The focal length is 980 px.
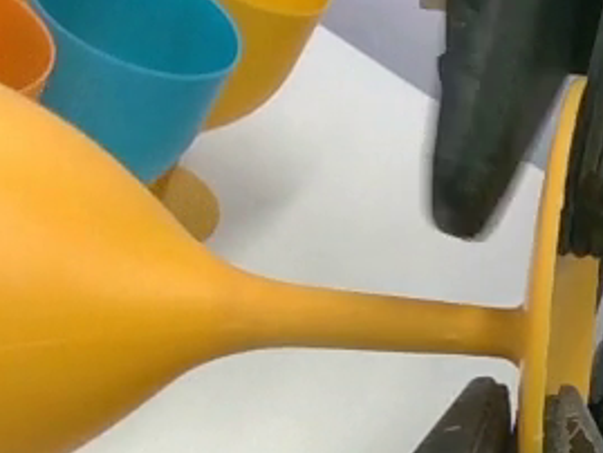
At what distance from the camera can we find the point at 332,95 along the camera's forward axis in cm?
77.7

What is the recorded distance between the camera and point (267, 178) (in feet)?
2.204

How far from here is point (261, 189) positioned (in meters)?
0.661

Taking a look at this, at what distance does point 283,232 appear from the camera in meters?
0.640

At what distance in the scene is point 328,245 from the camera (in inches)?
25.46

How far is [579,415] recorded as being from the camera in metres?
0.119

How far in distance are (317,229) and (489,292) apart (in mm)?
127

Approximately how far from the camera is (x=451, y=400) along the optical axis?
23.01 inches

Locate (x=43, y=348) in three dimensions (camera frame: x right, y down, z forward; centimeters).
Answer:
(-3.0, 1.5, 13.0)

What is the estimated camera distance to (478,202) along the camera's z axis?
0.132 m

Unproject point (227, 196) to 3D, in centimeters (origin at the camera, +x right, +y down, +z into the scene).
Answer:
(-4.2, -1.8, 64.3)

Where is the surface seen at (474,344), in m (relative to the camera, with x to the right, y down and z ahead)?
(0.025, 0.017, 0.139)

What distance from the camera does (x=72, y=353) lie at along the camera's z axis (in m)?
0.131
